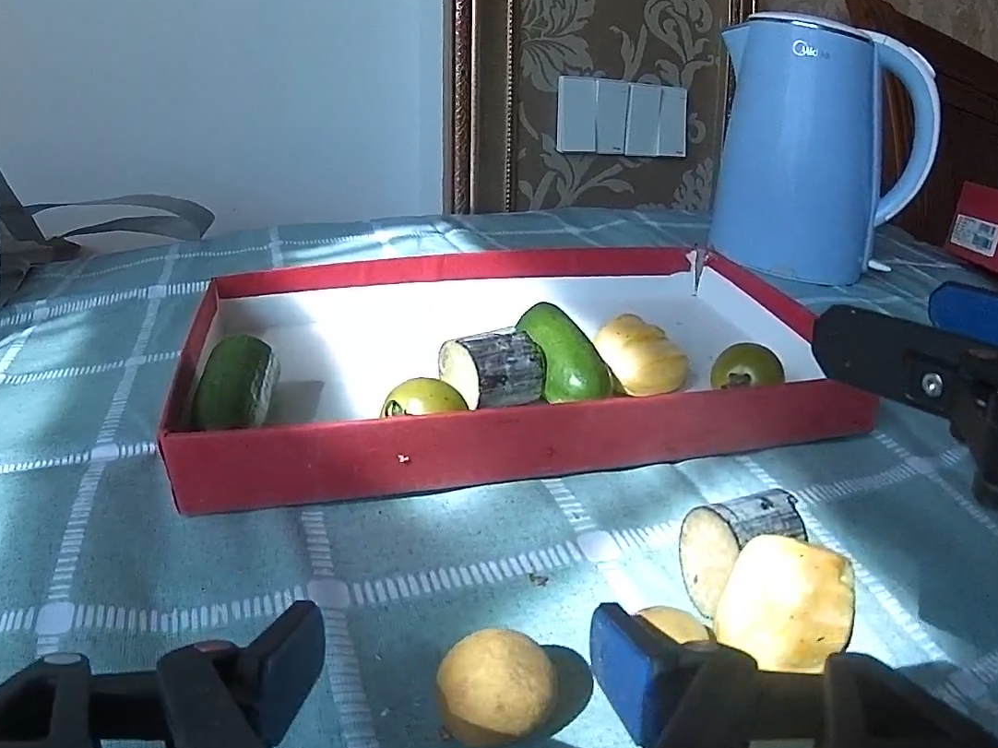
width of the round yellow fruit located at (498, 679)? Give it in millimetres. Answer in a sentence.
The estimated width of the round yellow fruit located at (498, 679) is 28 mm.

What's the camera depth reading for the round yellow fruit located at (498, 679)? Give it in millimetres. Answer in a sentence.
Looking through the camera, the round yellow fruit located at (498, 679) is about 152 mm away.

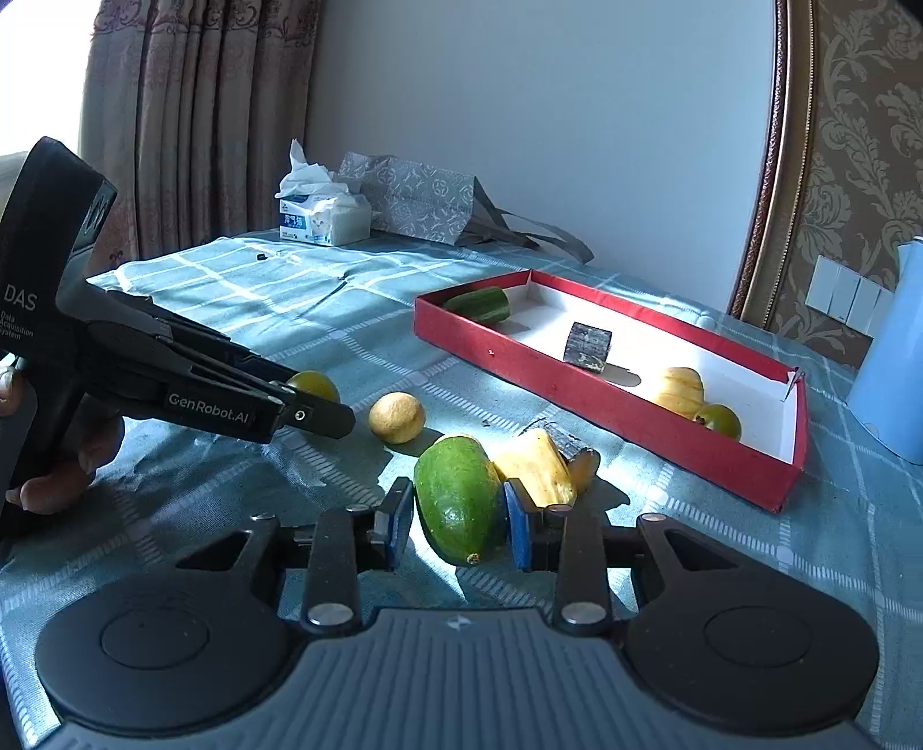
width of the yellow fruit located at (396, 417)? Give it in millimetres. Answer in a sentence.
The estimated width of the yellow fruit located at (396, 417) is 30 mm.

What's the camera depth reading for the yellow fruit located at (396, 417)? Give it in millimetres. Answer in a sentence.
Looking through the camera, the yellow fruit located at (396, 417) is about 231 mm away.

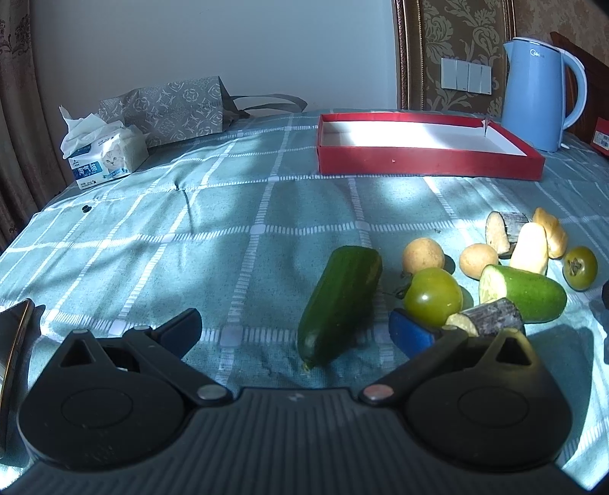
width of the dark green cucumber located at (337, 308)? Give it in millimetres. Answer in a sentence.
The estimated width of the dark green cucumber located at (337, 308) is 30 mm.

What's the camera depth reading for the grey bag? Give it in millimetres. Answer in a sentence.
Looking through the camera, the grey bag is about 488 mm away.

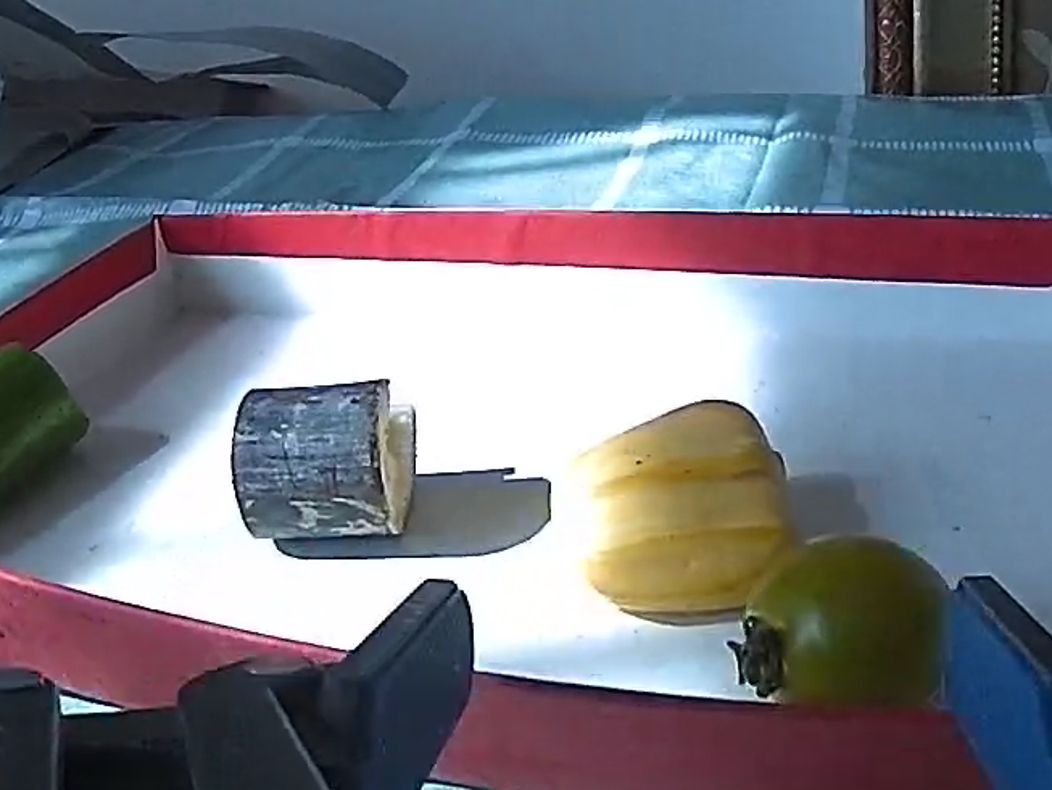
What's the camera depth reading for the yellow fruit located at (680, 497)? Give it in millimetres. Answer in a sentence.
Looking through the camera, the yellow fruit located at (680, 497) is about 236 mm away.

